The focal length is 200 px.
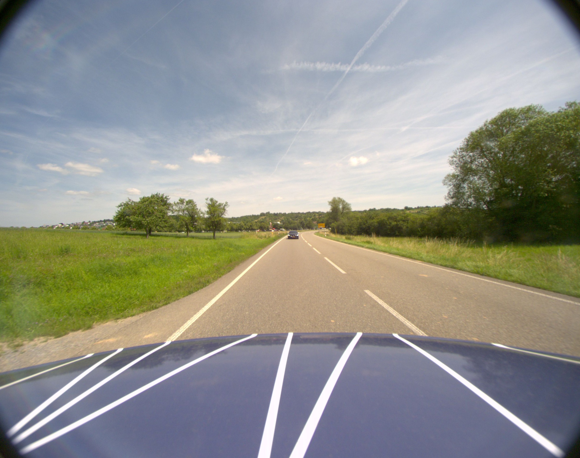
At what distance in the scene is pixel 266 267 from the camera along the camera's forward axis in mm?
9084

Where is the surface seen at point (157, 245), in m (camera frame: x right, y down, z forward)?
(-9.85, 1.05, 14.98)

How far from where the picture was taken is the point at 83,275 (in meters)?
6.00

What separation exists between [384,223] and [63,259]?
49.6 metres

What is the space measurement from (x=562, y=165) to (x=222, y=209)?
38.9 m

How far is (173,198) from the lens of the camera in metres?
37.3

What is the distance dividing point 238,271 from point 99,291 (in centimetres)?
419

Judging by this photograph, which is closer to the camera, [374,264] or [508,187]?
[374,264]

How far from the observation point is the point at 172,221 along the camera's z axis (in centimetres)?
3791

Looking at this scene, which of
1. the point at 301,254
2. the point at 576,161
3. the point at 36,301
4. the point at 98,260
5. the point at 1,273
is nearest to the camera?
the point at 36,301

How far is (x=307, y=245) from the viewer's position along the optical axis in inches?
835

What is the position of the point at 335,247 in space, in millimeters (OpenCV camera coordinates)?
(4123, 1492, 18813)

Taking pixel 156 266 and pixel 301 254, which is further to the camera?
pixel 301 254

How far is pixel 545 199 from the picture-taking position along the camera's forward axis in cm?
2079

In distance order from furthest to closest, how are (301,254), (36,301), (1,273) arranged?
(301,254)
(1,273)
(36,301)

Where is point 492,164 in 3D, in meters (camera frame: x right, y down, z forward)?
(24.21, -8.02, 24.51)

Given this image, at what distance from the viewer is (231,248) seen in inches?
693

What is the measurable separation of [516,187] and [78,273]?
34.5 meters

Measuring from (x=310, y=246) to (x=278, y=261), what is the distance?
9.84 meters

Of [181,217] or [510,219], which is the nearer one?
[510,219]

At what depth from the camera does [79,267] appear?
23.5ft

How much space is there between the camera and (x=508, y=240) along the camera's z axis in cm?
2410

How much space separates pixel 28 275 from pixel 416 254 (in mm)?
16551
